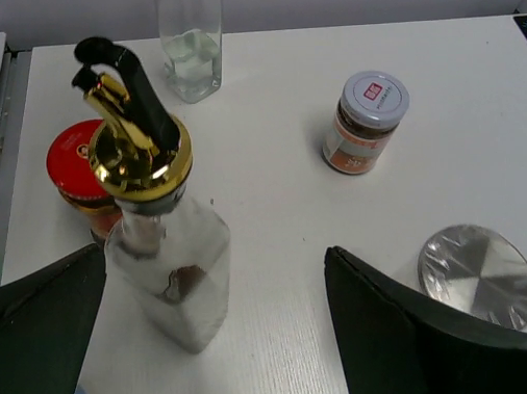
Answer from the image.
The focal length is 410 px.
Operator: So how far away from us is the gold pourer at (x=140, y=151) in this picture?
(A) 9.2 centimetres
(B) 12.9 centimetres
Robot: (B)
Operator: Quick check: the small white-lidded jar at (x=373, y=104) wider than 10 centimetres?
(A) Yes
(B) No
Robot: (B)
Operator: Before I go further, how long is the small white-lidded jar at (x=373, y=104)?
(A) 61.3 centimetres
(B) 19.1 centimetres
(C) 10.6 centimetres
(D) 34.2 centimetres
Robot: (C)
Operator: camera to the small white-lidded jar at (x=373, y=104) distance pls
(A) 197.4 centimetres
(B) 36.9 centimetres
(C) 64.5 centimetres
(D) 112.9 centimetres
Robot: (B)
